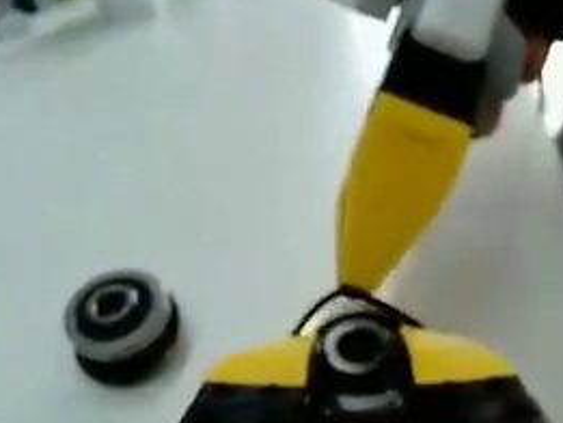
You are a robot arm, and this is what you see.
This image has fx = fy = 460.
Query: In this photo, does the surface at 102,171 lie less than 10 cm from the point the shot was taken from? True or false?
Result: False.
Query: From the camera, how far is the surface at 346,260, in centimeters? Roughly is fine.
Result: 12
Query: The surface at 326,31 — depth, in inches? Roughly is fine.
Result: 19
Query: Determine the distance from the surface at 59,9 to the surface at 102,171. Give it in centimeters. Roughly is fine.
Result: 104
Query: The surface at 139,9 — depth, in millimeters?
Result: 724
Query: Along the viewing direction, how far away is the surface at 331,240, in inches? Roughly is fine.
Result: 8
